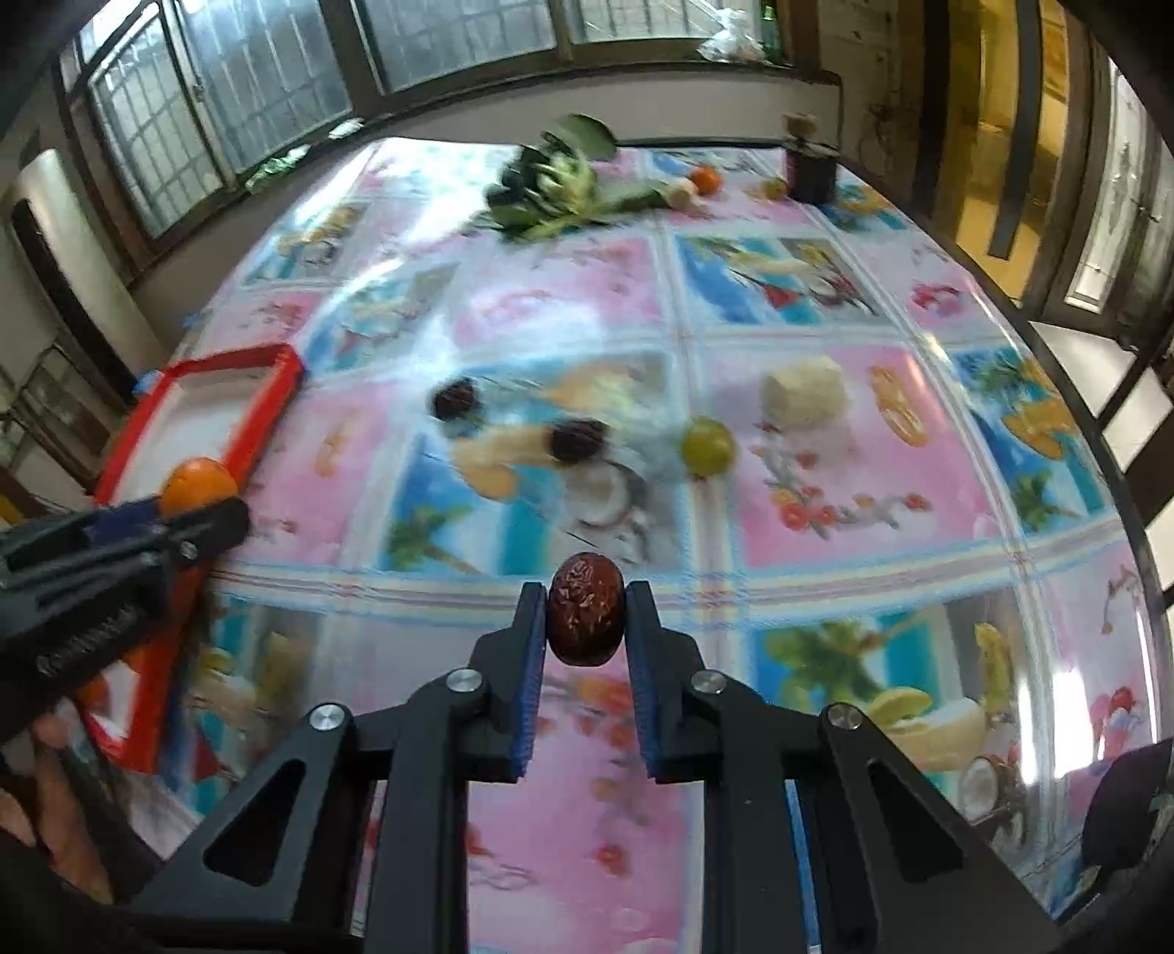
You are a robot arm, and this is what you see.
The width of the pale round fruit at pixel 706,445 is 2.2 cm.
As far as I can tell, the orange at pixel 202,481 is 12.3 cm from the camera.
